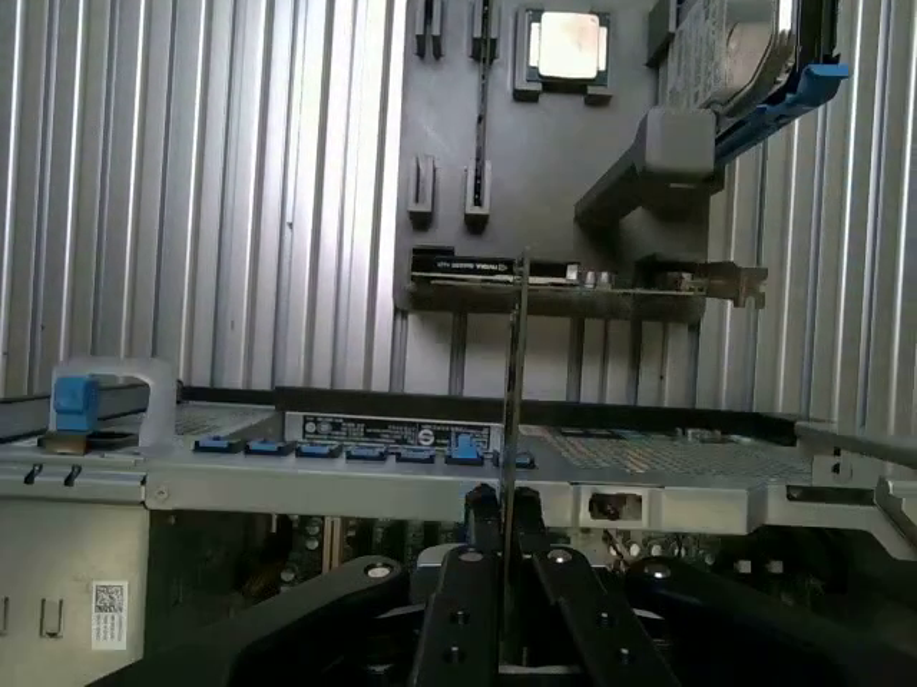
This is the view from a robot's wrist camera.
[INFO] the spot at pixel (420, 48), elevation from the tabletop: 0.6 in
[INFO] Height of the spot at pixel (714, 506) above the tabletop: 6.7 in
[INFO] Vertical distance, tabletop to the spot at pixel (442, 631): 11.5 in
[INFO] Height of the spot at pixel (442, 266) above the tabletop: 3.1 in
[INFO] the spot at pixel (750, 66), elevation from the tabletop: 5.3 in
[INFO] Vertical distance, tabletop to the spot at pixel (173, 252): 0.0 in
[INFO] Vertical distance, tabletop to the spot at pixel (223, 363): 0.0 in
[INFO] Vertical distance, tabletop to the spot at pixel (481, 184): 1.2 in
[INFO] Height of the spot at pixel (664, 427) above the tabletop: 0.8 in
